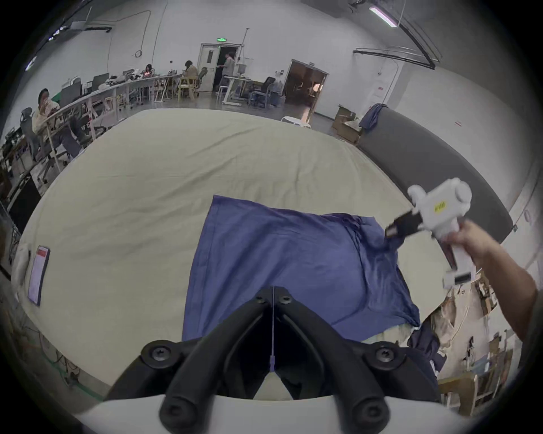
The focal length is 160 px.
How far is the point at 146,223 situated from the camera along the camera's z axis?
284mm

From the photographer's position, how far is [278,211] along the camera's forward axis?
1.353 feet

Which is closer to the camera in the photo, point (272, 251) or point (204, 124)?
point (272, 251)

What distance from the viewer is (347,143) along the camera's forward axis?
1.323 metres

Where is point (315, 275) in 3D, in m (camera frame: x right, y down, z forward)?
(0.092, 0.121, 0.315)

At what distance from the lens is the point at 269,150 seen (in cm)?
66.3

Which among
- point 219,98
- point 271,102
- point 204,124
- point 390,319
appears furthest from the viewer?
point 271,102

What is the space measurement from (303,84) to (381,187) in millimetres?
7288

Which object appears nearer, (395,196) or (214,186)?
(214,186)

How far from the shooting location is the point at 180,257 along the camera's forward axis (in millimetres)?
264

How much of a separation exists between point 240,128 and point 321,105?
730.9 cm

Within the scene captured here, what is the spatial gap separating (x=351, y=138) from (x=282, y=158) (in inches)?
180.58

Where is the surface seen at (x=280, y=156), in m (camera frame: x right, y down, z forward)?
(0.039, -0.263, 0.655)

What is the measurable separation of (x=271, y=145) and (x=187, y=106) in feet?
11.687

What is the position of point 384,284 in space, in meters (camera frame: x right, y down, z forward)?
(0.292, 0.173, 0.328)

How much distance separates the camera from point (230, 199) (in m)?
0.396

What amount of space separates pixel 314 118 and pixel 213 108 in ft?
12.757

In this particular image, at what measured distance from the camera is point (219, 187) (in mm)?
420

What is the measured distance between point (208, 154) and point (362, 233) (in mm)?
573

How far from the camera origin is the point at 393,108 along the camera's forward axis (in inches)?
188.88

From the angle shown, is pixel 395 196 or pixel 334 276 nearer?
pixel 334 276

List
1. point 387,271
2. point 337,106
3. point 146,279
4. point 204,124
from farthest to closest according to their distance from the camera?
1. point 337,106
2. point 204,124
3. point 387,271
4. point 146,279

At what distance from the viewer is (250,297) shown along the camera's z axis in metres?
0.252
